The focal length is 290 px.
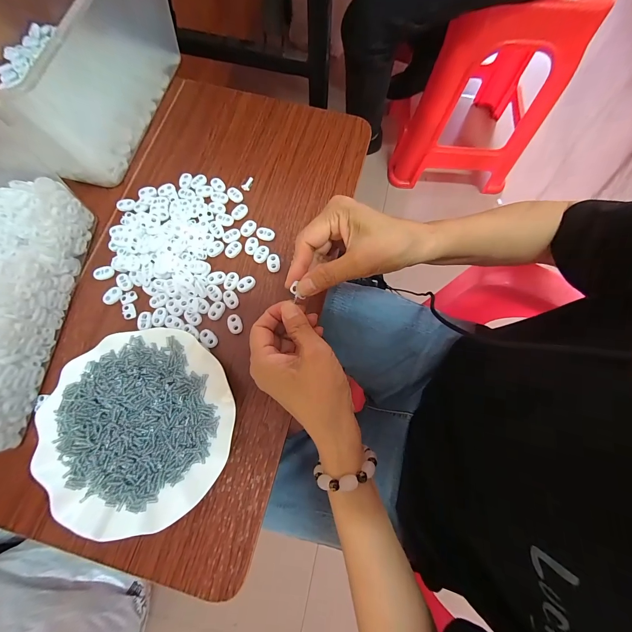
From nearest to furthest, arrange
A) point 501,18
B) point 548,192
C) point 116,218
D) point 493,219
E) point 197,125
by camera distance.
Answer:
point 493,219
point 116,218
point 197,125
point 501,18
point 548,192

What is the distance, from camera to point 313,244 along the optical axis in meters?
0.251

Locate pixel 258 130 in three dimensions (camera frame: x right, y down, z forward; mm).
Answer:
(-80, -259, 403)

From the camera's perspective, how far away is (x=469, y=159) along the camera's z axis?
34.25 inches

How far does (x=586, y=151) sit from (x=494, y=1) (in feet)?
5.622

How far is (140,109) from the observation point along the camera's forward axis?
15.73 inches

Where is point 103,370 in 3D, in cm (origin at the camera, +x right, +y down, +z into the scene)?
(-21.7, 5.5, 29.4)

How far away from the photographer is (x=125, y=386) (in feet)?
0.957

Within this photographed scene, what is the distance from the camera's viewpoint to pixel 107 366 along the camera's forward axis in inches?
11.66

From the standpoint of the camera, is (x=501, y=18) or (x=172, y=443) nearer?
(x=172, y=443)

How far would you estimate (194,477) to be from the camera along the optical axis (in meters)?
0.273

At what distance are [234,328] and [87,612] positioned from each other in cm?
58.7

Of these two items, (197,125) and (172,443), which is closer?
(172,443)

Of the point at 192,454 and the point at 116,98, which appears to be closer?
the point at 192,454

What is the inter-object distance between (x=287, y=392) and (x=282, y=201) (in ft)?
0.838

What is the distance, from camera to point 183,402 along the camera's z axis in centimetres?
29.5

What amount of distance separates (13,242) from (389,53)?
2.537 feet

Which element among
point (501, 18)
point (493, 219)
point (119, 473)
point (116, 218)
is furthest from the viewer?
point (501, 18)

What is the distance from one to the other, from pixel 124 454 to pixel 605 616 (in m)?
0.463

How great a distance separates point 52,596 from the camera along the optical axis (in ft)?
1.623

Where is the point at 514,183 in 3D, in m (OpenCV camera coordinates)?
(1.300, -0.867, 1.891)

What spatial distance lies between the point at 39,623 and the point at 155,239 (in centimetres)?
63.1

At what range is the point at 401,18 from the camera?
0.582m
